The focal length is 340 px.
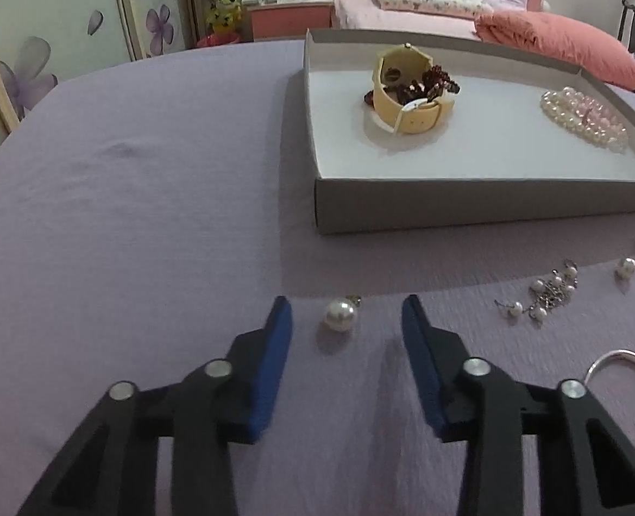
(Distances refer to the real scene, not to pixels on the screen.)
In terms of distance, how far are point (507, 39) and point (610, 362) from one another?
1.383 meters

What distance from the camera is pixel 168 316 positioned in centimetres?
13.5

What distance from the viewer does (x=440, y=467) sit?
97 mm

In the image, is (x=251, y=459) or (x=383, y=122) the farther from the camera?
(x=383, y=122)

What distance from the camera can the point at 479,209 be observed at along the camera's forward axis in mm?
146

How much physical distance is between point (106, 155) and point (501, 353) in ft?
0.897

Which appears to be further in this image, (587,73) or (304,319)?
(587,73)

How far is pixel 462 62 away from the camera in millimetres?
260

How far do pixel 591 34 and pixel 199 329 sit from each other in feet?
5.149

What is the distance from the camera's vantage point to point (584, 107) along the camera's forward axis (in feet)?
0.683

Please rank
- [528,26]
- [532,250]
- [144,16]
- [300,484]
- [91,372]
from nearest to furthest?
[300,484], [91,372], [532,250], [528,26], [144,16]

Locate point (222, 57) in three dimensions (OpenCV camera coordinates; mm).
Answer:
(-103, -203, 290)

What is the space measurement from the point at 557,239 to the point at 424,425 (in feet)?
0.415

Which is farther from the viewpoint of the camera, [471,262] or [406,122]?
[406,122]

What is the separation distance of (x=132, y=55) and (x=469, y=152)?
4.842 ft

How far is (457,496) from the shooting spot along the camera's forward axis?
90 millimetres

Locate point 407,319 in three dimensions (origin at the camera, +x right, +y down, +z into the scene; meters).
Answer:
(0.030, 0.021, 0.110)

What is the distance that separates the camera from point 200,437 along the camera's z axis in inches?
2.36

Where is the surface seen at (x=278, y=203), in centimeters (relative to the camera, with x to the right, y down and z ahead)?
(-2.0, -2.8, 17.0)

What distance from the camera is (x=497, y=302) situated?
0.134m

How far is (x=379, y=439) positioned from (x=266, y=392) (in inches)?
2.07

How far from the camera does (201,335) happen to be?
0.429 ft

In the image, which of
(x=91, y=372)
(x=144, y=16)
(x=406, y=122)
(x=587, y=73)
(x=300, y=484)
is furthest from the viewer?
(x=144, y=16)
